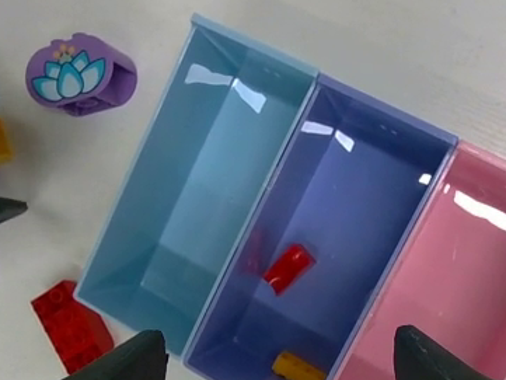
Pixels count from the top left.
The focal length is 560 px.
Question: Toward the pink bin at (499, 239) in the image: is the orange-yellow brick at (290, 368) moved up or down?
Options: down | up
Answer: up

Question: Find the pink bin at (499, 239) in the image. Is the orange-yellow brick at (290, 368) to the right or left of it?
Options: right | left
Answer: left

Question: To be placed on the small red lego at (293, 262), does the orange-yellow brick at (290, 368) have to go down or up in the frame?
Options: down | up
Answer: up

